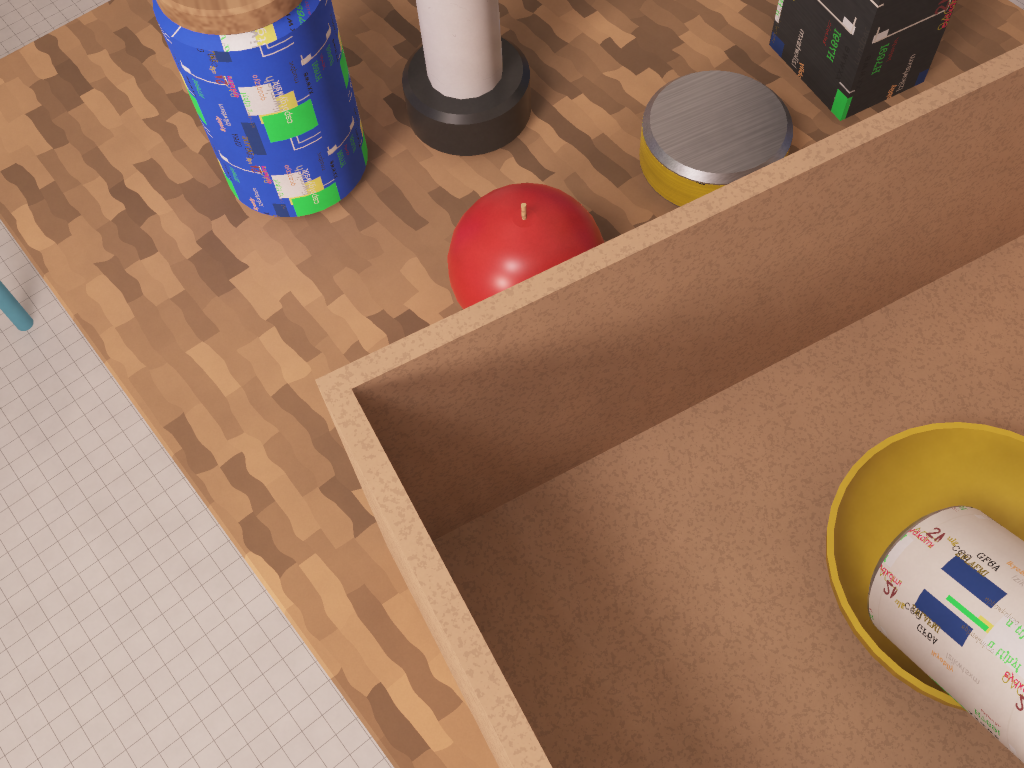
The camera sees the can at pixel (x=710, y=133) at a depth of 58.8 centimetres.
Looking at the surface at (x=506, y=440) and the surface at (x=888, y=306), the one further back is the surface at (x=888, y=306).
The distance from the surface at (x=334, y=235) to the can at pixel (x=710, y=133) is 22.2 centimetres.
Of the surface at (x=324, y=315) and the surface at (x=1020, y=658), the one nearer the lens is the surface at (x=1020, y=658).
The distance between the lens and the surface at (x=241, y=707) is 141.2 centimetres.
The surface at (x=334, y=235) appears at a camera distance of 60.9 centimetres.
